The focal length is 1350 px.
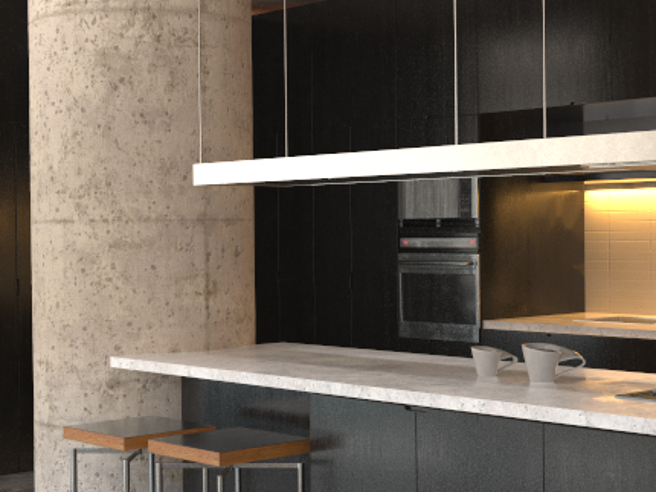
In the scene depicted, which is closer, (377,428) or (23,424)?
(377,428)

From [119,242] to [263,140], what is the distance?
3494 mm

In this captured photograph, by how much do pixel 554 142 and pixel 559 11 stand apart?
3.33 meters

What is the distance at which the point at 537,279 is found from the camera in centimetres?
836

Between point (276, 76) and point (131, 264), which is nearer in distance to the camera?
point (131, 264)

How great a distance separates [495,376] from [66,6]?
2654 millimetres

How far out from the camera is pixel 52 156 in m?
6.21

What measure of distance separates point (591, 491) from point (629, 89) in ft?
11.9

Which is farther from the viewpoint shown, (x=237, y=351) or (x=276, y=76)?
(x=276, y=76)

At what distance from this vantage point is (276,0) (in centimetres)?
978

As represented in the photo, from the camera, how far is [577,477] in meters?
4.08

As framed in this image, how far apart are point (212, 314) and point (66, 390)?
2.48ft

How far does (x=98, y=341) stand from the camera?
6.10 metres

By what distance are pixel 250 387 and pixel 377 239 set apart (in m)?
3.01

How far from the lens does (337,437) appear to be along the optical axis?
4.86 metres

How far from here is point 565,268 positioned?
8.54m

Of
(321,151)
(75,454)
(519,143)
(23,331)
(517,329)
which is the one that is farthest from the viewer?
(321,151)

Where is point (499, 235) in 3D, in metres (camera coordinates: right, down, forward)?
(1.03, -0.06, 8.12)

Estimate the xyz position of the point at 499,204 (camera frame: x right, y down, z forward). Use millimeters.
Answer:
(1027, -246, 8120)

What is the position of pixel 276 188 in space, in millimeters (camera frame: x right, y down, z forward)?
(-354, -401, 9360)

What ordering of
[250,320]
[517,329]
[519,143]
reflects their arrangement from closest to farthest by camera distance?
[519,143] < [250,320] < [517,329]

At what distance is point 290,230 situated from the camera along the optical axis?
9262mm

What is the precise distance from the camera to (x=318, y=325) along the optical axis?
9070 mm
